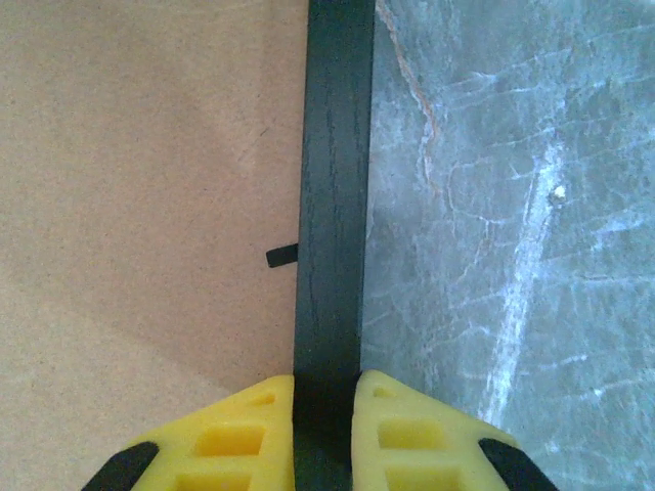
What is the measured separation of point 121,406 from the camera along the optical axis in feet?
0.376

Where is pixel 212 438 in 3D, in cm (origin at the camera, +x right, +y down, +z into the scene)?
(-2.0, 3.4, 7.1)

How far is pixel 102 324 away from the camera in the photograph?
0.115 metres

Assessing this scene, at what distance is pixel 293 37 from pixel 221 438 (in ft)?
0.331

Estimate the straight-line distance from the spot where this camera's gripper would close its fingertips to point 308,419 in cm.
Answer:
0.8

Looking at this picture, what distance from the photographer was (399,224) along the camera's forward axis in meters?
0.108

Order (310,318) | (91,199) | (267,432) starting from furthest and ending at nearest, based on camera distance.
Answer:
1. (91,199)
2. (310,318)
3. (267,432)

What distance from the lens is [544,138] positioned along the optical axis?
10.4cm

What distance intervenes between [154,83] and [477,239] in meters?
0.100

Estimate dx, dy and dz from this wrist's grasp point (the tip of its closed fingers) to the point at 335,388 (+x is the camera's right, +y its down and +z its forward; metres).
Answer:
(0.002, -0.001, 0.001)

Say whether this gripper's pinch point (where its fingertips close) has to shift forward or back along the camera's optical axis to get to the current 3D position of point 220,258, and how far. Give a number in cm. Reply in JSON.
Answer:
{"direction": "forward", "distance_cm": 1.9}

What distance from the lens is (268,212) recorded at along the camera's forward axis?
4.37 inches

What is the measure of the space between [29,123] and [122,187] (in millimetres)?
36

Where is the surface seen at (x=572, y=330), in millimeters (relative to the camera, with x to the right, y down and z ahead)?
(65, 22, 103)

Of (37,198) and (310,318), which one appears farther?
(37,198)

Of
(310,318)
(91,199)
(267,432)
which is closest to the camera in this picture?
(267,432)

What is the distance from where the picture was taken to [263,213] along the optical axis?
0.364ft

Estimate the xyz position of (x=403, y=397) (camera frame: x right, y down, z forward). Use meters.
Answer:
(0.016, 0.029, 0.077)

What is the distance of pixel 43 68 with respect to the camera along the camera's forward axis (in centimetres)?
11.8

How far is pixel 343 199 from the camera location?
0.096 metres

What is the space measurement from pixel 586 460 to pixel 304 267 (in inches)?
3.49

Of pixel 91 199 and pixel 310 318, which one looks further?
pixel 91 199

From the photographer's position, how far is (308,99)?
9.8 centimetres

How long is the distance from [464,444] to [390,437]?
0.045ft

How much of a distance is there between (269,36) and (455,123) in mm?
57

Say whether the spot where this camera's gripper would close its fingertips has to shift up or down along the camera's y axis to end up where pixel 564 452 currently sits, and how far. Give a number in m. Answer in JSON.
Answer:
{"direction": "down", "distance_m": 0.019}

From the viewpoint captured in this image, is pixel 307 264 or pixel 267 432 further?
pixel 307 264
